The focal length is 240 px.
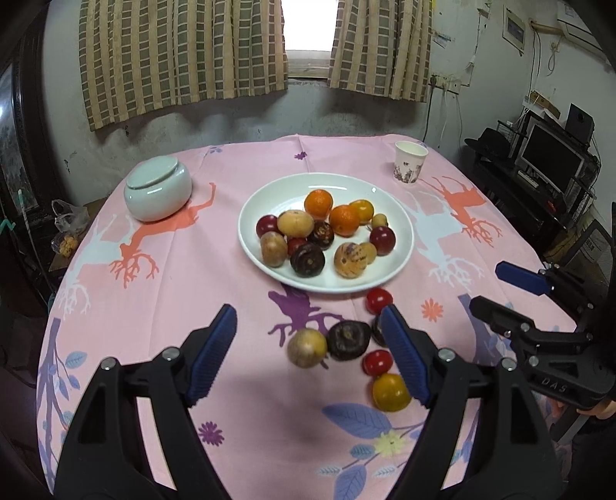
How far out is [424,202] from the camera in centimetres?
42.4

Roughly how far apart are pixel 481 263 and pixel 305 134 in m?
0.941

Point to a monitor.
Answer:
(551, 158)

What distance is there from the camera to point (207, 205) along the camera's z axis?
15.44 inches

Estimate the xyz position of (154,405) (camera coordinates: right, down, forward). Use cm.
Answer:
(-4.5, 4.8, 4.6)

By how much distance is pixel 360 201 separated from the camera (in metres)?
0.356

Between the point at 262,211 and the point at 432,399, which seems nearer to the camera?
the point at 432,399

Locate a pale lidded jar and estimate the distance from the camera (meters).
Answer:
(158,190), 0.334 meters

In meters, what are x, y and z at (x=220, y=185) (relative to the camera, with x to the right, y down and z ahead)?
(-0.169, -0.114, 0.429)

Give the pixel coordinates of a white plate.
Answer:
(339,189)

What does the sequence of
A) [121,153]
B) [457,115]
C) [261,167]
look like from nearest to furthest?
[261,167] < [121,153] < [457,115]

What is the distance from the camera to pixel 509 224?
1.290 ft

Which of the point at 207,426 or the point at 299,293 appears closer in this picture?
the point at 207,426

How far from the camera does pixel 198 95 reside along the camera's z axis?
0.694 metres

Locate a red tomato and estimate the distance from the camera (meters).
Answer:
(379, 301), 0.257 meters

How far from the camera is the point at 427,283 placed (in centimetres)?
30.2

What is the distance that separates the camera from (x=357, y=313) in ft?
0.878

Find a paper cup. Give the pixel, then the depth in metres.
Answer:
(410, 167), 0.435 metres

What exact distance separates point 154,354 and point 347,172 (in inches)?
18.59

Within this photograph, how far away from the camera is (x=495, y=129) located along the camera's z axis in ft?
3.391

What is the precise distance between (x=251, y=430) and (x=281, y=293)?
165 mm

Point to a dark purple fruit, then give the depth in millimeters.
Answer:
(349, 340), 224 millimeters

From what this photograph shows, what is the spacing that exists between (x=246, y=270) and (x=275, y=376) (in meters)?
0.142
